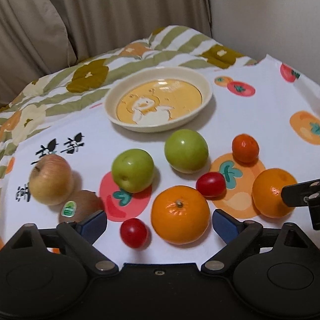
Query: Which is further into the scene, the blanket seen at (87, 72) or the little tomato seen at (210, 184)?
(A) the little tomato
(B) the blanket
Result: (B) the blanket
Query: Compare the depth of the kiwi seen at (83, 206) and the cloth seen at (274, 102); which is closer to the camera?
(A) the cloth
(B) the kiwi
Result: (B) the kiwi
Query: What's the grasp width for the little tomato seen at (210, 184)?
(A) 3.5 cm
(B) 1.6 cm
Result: (A) 3.5 cm
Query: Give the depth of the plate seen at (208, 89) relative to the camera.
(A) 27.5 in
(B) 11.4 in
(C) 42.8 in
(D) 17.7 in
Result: (B) 11.4 in
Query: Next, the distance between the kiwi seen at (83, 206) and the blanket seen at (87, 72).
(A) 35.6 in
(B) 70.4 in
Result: (A) 35.6 in
